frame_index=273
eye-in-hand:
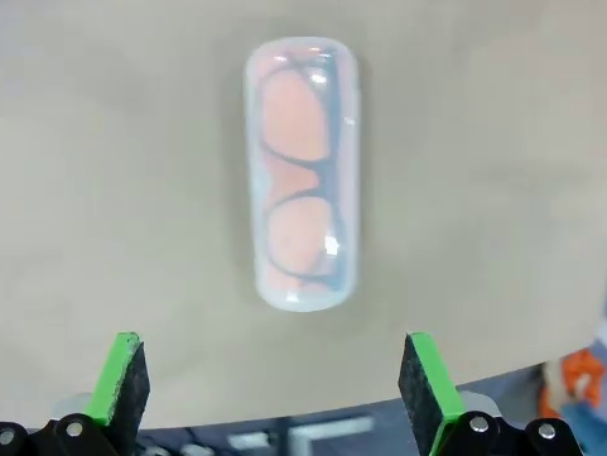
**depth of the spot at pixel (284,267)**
Roughly 30.0 centimetres.

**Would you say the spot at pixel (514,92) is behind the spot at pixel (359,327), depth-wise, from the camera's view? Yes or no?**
No.

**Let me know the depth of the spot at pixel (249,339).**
Roughly 32.0 centimetres.

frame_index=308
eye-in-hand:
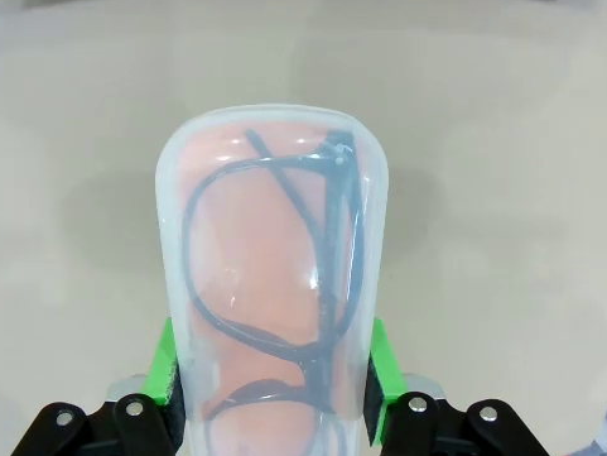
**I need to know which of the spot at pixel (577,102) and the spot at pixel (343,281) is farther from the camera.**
The spot at pixel (577,102).

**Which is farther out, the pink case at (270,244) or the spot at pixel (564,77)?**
The spot at pixel (564,77).

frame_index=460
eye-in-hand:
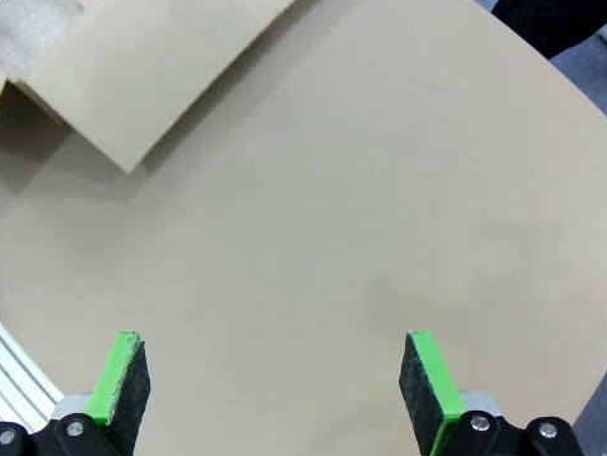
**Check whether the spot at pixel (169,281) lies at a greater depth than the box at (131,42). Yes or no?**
Yes.

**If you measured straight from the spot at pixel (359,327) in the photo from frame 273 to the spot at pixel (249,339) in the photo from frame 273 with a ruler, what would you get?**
Roughly 7.9 centimetres.

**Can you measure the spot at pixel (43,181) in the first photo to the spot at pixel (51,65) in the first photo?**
Roughly 7.8 centimetres.

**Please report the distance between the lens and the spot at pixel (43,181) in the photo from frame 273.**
Roughly 27.3 centimetres.

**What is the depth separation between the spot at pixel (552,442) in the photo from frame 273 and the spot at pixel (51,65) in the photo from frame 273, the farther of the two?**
Roughly 16.4 centimetres.

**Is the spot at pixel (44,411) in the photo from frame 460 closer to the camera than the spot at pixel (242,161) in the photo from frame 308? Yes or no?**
No.

